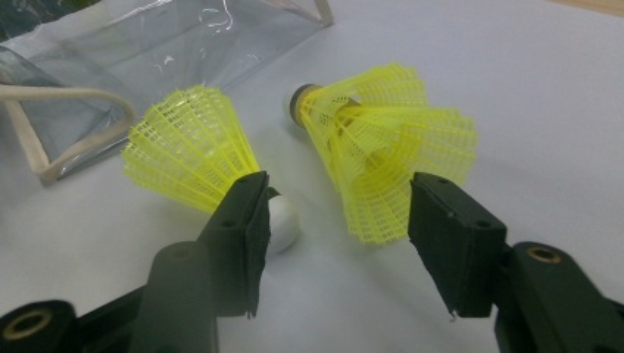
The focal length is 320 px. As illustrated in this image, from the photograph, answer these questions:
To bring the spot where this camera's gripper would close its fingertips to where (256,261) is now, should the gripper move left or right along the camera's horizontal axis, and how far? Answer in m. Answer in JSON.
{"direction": "left", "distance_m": 0.023}

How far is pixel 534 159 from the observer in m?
0.16

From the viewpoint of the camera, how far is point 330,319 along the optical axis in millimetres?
131

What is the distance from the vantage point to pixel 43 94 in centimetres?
15.7

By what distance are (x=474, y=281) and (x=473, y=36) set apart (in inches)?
8.73

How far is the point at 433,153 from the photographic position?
15.3cm

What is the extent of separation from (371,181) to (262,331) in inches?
3.38

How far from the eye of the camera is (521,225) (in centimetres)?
14.3

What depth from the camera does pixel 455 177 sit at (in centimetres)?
14.9

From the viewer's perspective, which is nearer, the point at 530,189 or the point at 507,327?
the point at 507,327

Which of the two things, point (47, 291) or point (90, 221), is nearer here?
point (47, 291)

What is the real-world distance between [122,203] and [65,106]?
128 mm

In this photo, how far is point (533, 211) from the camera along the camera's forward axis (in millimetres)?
147

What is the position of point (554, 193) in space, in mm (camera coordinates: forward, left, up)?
(150, -116, -8)

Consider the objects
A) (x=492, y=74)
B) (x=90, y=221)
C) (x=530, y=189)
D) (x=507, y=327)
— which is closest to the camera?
(x=507, y=327)

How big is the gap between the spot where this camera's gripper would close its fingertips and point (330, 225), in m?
0.05

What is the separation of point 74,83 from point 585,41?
0.39m

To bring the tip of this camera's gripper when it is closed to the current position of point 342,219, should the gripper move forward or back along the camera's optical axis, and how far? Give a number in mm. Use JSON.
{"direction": "forward", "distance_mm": 46}

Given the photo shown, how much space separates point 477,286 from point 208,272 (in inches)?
2.32

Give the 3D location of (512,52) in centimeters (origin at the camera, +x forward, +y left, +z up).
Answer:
(21.6, -13.8, 8.5)

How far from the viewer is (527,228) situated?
14.2 cm

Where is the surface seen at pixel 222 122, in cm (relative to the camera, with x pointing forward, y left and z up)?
(14.9, 4.1, 2.5)

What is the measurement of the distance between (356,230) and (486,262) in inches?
2.72

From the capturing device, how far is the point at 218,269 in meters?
0.07

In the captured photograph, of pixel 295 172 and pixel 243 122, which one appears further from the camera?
pixel 243 122

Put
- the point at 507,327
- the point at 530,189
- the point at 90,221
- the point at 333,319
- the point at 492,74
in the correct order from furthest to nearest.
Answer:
the point at 492,74
the point at 90,221
the point at 530,189
the point at 333,319
the point at 507,327

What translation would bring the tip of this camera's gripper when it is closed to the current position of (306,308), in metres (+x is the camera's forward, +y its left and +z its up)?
(0.023, 0.011, -0.048)
